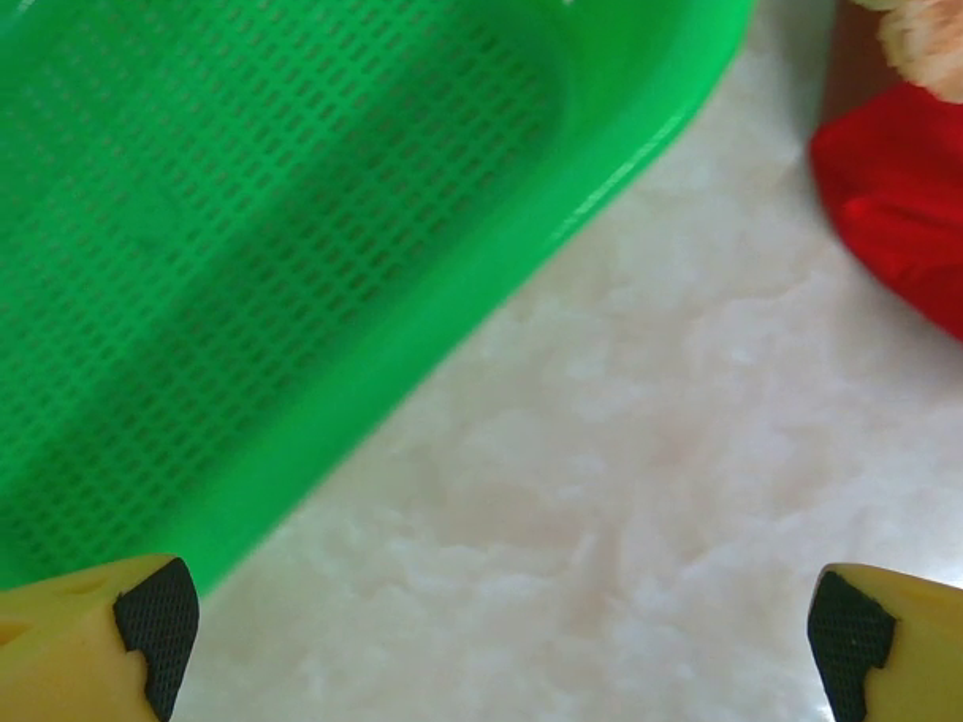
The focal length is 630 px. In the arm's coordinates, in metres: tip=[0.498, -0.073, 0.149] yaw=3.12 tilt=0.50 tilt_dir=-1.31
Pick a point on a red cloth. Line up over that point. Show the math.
Red cloth: pixel (913, 170)
Going straight down, the gripper lands at: (555, 467)
Offset right in the image ≈ 0.109 m
Offset up in the image ≈ 0.095 m
Image right, in the arm's axes = (cos(yaw), sin(yaw)) = (cos(3.12), sin(3.12)) = (-1.000, 0.022)
Image up, in the arm's axes = (-sin(yaw), cos(yaw)) = (-0.022, -1.000)
Move = offset right · image right + offset up · image up = 0.109 · (-1.000, 0.022) + 0.095 · (-0.022, -1.000) = (-0.111, -0.093) m
Target = tip + move = (0.498, -0.073) + (-0.111, -0.093) = (0.387, -0.166) m
Length of the move = √((-0.111)² + (-0.093)²) = 0.145 m
Already lined up (within 0.02 m)? 0.145 ≥ 0.02, so no
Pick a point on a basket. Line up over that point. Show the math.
Basket: pixel (276, 186)
Going straight down, the gripper lands at: (555, 467)
Offset right in the image ≈ -0.106 m
Offset up in the image ≈ 0.105 m
Image right, in the arm's axes = (cos(yaw), sin(yaw)) = (cos(3.12), sin(3.12)) = (-1.000, 0.022)
Image up, in the arm's axes = (-sin(yaw), cos(yaw)) = (-0.022, -1.000)
Move = offset right · image right + offset up · image up = -0.106 · (-1.000, 0.022) + 0.105 · (-0.022, -1.000) = (0.104, -0.107) m
Target = tip + move = (0.498, -0.073) + (0.104, -0.107) = (0.602, -0.180) m
Length of the move = √(0.104² + (-0.107)²) = 0.149 m
Already lined up (within 0.02 m)? 0.149 ≥ 0.02, so no
